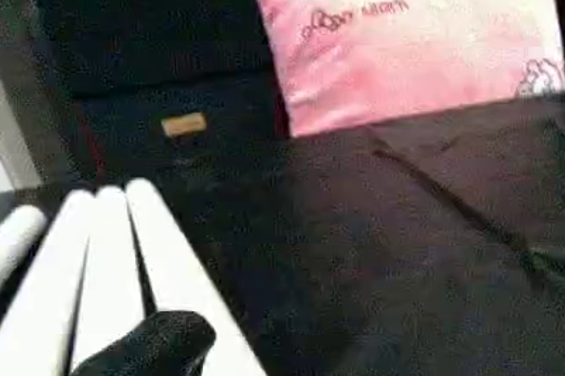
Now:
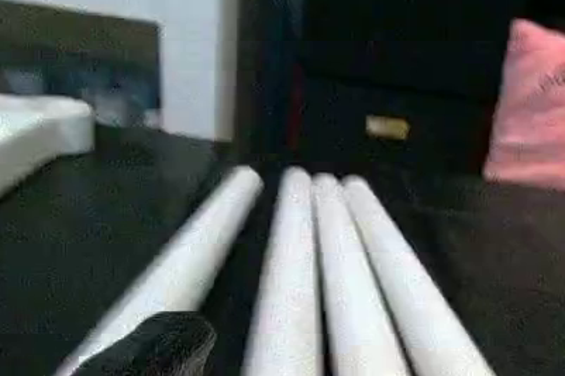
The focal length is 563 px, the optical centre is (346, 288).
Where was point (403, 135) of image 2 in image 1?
[203, 127]
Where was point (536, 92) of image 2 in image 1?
[301, 44]
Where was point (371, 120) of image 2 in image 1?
[166, 123]
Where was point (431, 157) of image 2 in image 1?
[237, 136]
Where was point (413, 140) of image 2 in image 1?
[212, 128]
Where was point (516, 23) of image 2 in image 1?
out of view
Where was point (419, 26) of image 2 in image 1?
[169, 18]
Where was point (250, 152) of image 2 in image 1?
[44, 190]
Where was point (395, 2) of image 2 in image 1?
[136, 2]
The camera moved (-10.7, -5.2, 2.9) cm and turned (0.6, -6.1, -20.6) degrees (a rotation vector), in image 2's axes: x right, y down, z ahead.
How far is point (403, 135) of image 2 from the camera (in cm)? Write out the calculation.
Same point in image 1: (203, 127)
Lens distortion: small
With the camera's turn undone = (203, 127) rotated by (-0.6, 6.1, 20.6) degrees = (327, 107)
Shift in x = 327 − 403 = -76 px
Pixels from centre = 327 − 346 = -19 px
Depth = (focal length × move right − pixels from centre × move ahead) ÷ shift = (563 × (-10.7) − (-19) × 2.9) ÷ (-76) = (-6024.1 − (-55.1)) ÷ (-76) = -5969 ÷ (-76) = 78.5 cm
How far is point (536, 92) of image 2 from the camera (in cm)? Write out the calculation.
Same point in image 1: (301, 44)
Lens distortion: small
With the camera's turn undone = (301, 44) rotated by (-0.6, 6.1, 20.6) degrees = (448, 60)
Shift in x = 448 − 536 = -88 px
Pixels from centre = 448 − 346 = 102 px
Depth = (focal length × move right − pixels from centre × move ahead) ÷ shift = (563 × (-10.7) − 102 × 2.9) ÷ (-88) = (-6024.1 − 295.8) ÷ (-88) = -6319.9 ÷ (-88) = 71.8 cm
